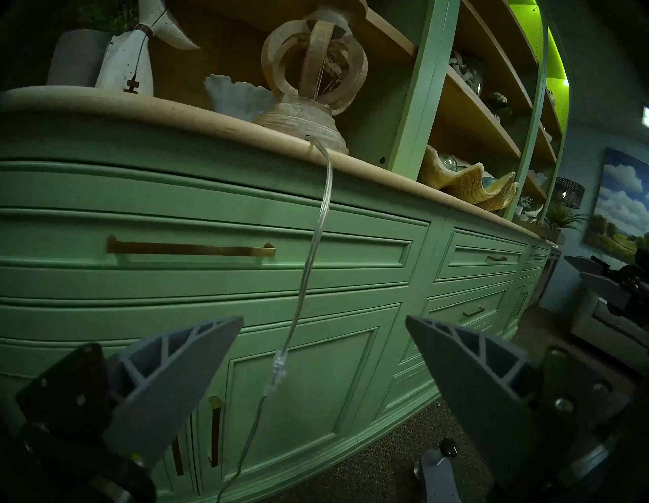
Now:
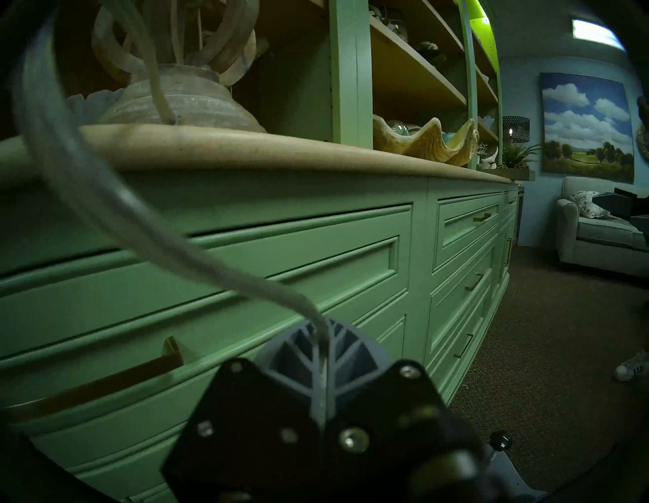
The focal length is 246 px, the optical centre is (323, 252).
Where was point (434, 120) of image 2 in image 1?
[479, 164]
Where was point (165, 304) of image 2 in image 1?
[275, 224]
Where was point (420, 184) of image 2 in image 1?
[441, 211]
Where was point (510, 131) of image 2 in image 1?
[564, 194]
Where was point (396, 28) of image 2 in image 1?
[470, 77]
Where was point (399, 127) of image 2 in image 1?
[449, 161]
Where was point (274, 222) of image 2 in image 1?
[337, 202]
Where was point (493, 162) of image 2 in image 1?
[534, 217]
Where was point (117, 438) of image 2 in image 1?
[217, 286]
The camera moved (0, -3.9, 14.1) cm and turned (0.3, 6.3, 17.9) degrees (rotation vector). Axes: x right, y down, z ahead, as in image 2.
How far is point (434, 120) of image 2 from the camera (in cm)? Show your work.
Match in image 1: (479, 164)
Lens distortion: too large to triangulate
Depth ≈ 61.1 cm
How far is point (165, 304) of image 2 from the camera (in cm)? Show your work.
Match in image 1: (275, 224)
Lens distortion: too large to triangulate
Depth ≈ 13.7 cm
